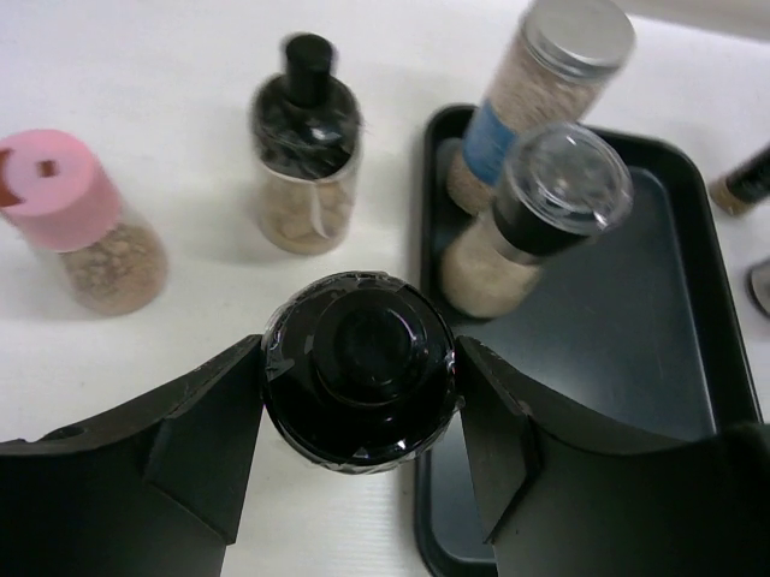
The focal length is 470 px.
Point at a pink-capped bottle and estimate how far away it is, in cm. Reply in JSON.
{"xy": [60, 197], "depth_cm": 20.2}
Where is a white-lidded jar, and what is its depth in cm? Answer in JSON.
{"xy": [566, 191], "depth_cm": 21.6}
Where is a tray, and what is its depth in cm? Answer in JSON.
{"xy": [627, 327], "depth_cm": 34.9}
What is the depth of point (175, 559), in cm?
8.4
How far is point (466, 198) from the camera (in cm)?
34.9
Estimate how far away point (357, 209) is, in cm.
35.0
